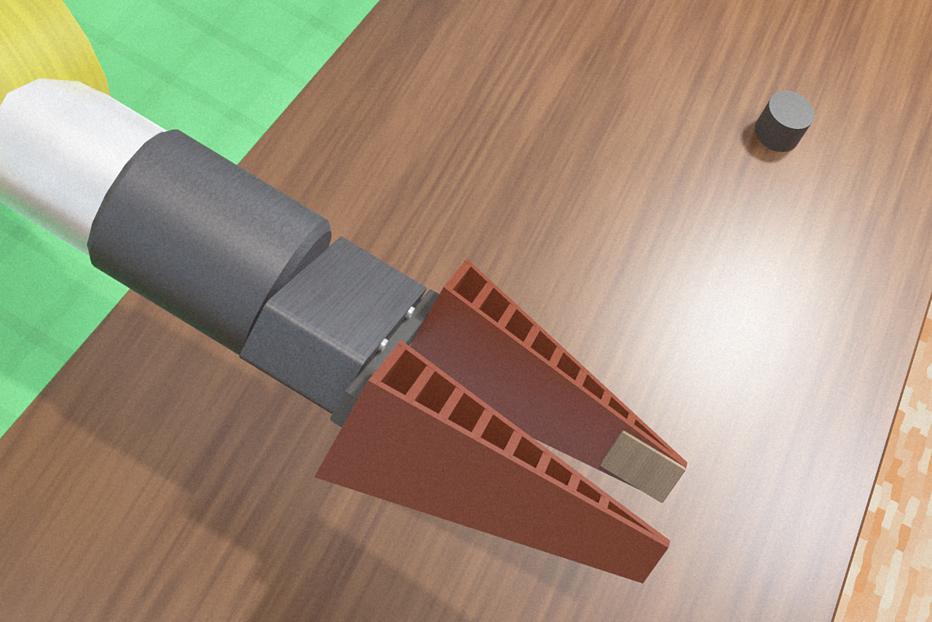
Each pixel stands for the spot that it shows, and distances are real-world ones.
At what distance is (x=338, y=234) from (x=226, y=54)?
130 millimetres

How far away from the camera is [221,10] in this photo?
0.794 meters

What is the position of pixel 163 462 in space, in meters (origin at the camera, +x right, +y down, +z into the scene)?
(-0.142, 0.071, 0.655)

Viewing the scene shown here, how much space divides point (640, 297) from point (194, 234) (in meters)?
0.332

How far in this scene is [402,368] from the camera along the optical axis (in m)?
0.472

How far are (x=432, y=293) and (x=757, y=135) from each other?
34.7 cm

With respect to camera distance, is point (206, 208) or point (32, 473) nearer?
point (206, 208)

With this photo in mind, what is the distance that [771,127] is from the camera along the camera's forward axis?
2.664 feet

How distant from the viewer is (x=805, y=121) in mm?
809

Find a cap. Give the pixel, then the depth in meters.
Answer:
(784, 121), 0.806 meters

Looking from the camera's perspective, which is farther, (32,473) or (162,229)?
(32,473)

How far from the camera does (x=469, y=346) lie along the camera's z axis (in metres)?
0.529

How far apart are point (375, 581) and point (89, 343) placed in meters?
0.181

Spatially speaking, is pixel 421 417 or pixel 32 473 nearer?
pixel 421 417

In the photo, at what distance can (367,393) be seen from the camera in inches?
17.36

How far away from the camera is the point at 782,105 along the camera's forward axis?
812 mm

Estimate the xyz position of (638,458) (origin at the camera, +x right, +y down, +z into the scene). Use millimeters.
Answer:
(65, 56, 525)

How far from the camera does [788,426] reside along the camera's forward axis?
0.731 m
